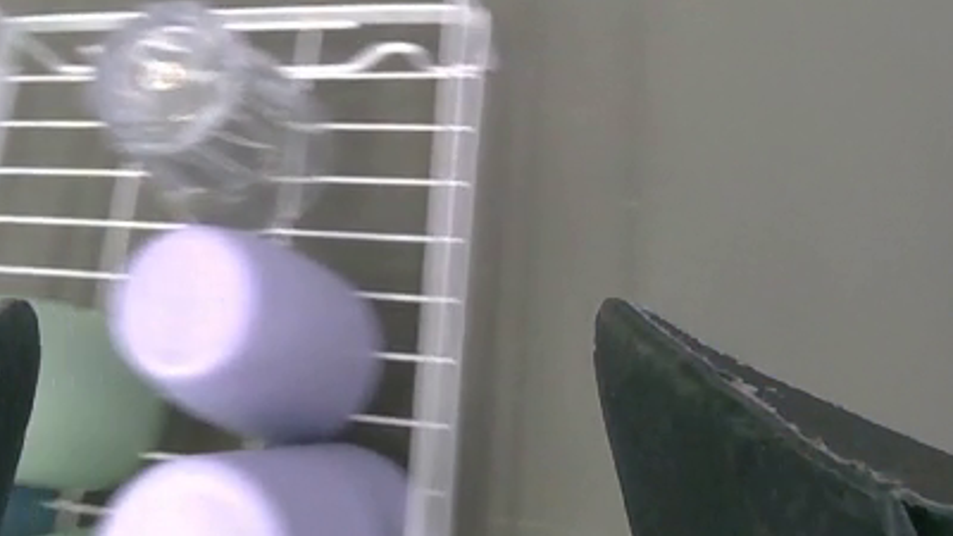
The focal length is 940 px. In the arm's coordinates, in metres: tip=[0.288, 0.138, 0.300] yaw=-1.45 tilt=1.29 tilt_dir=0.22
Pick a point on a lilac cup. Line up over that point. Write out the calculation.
Lilac cup: at (246, 332)
Going straight down, the gripper lands at: (519, 484)
Offset right in the picture ≈ -0.068 m
Offset up in the picture ≈ 0.035 m
Picture right, in the arm's axes = (cos(yaw), sin(yaw)) = (cos(-1.45), sin(-1.45)) = (0.121, -0.993)
Picture up, in the arm's axes = (-sin(yaw), cos(yaw)) = (0.993, 0.121)
Move = offset right * picture right + offset up * picture up = -0.068 * (0.121, -0.993) + 0.035 * (0.993, 0.121) = (0.027, 0.072) m
Target = tip + move = (0.288, 0.138) + (0.027, 0.072) = (0.315, 0.210) m
Distance to move = sqrt(0.027^2 + 0.072^2) = 0.077 m
Lined up already (within 0.02 m)? 0.077 >= 0.02, so no
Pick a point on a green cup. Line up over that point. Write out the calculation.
Green cup: at (96, 415)
Going straight down, the gripper lands at: (519, 484)
Offset right in the picture ≈ -0.154 m
Offset up in the picture ≈ 0.022 m
Picture right, in the arm's axes = (cos(yaw), sin(yaw)) = (cos(-1.45), sin(-1.45)) = (0.121, -0.993)
Picture up, in the arm's axes = (-sin(yaw), cos(yaw)) = (0.993, 0.121)
Move = offset right * picture right + offset up * picture up = -0.154 * (0.121, -0.993) + 0.022 * (0.993, 0.121) = (0.003, 0.156) m
Target = tip + move = (0.288, 0.138) + (0.003, 0.156) = (0.291, 0.294) m
Distance to move = sqrt(0.003^2 + 0.156^2) = 0.156 m
Lined up already (within 0.02 m)? 0.156 >= 0.02, so no
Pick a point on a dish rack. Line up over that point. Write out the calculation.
Dish rack: at (44, 217)
Going straight down, the gripper lands at: (519, 484)
Offset right in the picture ≈ -0.253 m
Offset up in the picture ≈ 0.149 m
Picture right, in the arm's axes = (cos(yaw), sin(yaw)) = (cos(-1.45), sin(-1.45)) = (0.121, -0.993)
Picture up, in the arm's axes = (-sin(yaw), cos(yaw)) = (0.993, 0.121)
Move = offset right * picture right + offset up * picture up = -0.253 * (0.121, -0.993) + 0.149 * (0.993, 0.121) = (0.117, 0.269) m
Target = tip + move = (0.288, 0.138) + (0.117, 0.269) = (0.405, 0.407) m
Distance to move = sqrt(0.117^2 + 0.269^2) = 0.293 m
Lined up already (within 0.02 m)? 0.293 >= 0.02, so no
